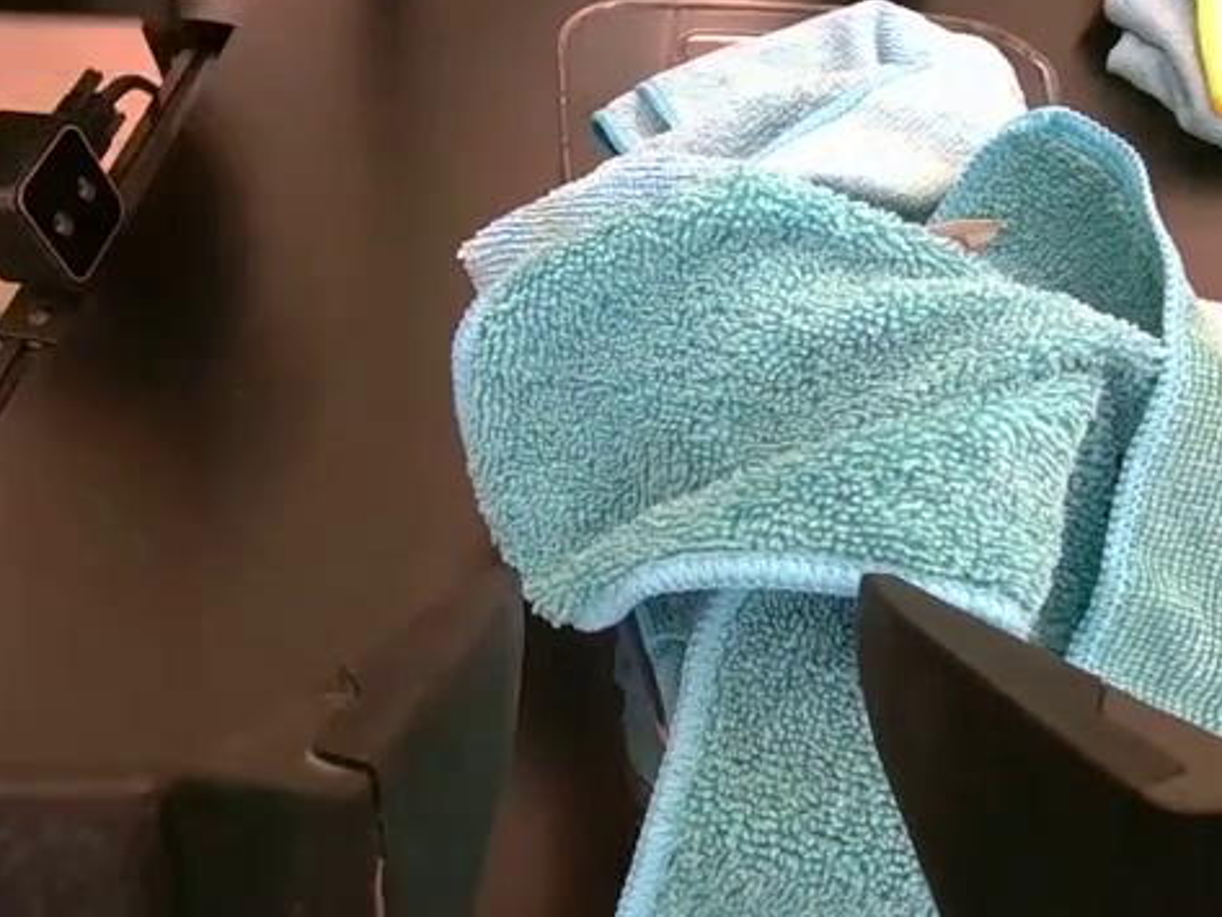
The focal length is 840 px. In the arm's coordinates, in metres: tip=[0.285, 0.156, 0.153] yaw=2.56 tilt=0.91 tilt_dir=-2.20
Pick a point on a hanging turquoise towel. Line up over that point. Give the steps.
Hanging turquoise towel: at (822, 375)
Where the gripper would land: (652, 722)
Offset right in the image ~ 0.031 m
Offset up in the image ~ 0.057 m
Image right, in the arm's axes = (cos(yaw), sin(yaw)) = (cos(2.56), sin(2.56)) = (-0.836, 0.549)
Image up, in the arm's axes = (-sin(yaw), cos(yaw)) = (-0.549, -0.836)
Move = offset right * image right + offset up * image up = 0.031 * (-0.836, 0.549) + 0.057 * (-0.549, -0.836) = (-0.057, -0.031) m
New position = tip + move = (0.285, 0.156) + (-0.057, -0.031) = (0.228, 0.125) m
Length of the move = sqrt((-0.057)**2 + (-0.031)**2) = 0.065 m
Lined up before the move (within 0.02 m)? 0.065 >= 0.02, so no
